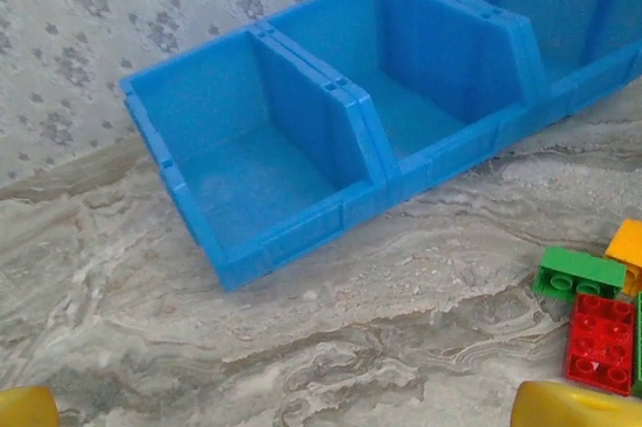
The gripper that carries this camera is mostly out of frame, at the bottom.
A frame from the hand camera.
Measured left/right from the fingertips, the green lego at (568, 272) sits 7.5 in to the right.
The side offset from the fingertips to the blue tray at (319, 115) works out to 1.3 in to the right.
To be level with the blue tray at (319, 115), the gripper must still advance 13.3 in.
To reach the red lego at (601, 326), the hand has to go right.
The approach depth from the fingertips to the green lego at (568, 272) is about 7.7 in.
